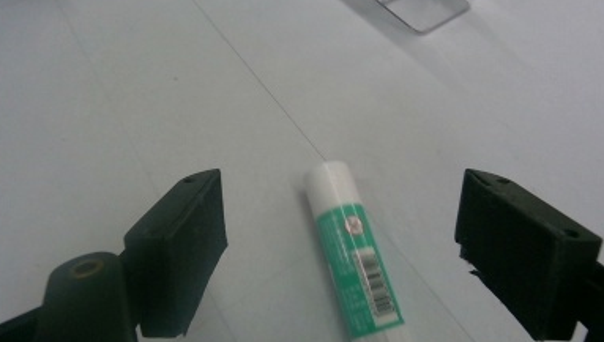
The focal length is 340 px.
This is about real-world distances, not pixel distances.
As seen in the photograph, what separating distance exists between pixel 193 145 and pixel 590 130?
251mm

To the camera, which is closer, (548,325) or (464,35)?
(548,325)

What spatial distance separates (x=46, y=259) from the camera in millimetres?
183

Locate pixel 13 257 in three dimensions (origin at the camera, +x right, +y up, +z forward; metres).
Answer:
(-0.153, -0.046, 0.184)

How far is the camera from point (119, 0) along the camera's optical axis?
0.280 meters

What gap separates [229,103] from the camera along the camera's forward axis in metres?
0.228

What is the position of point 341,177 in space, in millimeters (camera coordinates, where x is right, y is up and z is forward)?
(20, -3, 173)

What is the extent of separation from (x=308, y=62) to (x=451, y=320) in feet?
0.602

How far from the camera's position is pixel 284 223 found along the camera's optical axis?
189 millimetres

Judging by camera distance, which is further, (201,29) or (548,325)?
(201,29)

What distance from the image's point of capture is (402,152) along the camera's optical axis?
0.682 feet

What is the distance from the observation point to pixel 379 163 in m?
0.204

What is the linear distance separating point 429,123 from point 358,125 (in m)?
0.045

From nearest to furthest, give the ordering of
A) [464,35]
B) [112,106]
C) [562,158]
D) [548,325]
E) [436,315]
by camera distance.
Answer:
[548,325] < [436,315] < [562,158] < [112,106] < [464,35]

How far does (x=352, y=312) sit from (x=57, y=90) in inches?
9.42

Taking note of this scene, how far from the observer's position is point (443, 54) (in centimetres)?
24.4

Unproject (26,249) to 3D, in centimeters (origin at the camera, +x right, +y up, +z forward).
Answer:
(-14.8, -4.2, 18.6)

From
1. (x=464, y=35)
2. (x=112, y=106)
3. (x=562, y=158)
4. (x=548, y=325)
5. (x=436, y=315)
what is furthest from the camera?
(x=464, y=35)

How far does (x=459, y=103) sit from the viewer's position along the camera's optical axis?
0.734ft

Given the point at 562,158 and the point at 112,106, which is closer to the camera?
the point at 562,158

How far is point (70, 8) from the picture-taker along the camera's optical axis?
0.276 m

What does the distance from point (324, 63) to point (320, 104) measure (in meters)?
0.037

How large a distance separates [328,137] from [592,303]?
0.162 meters
